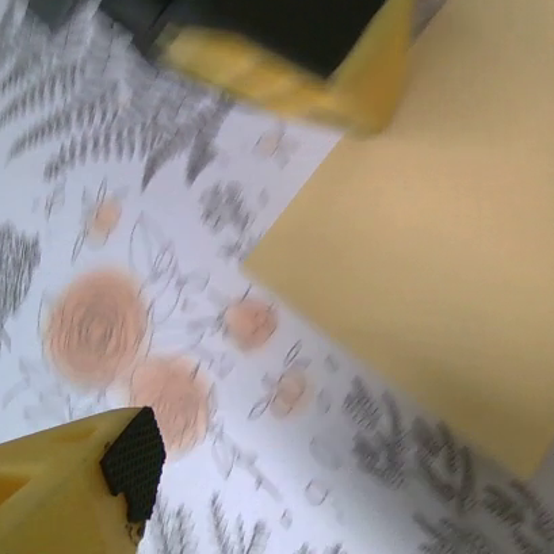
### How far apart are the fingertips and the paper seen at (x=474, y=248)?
93 millimeters

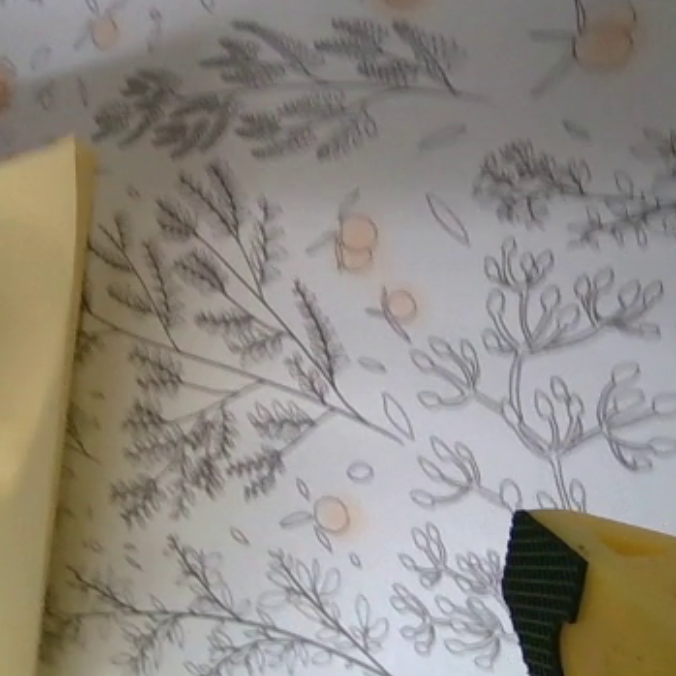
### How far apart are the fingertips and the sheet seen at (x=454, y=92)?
119 millimeters

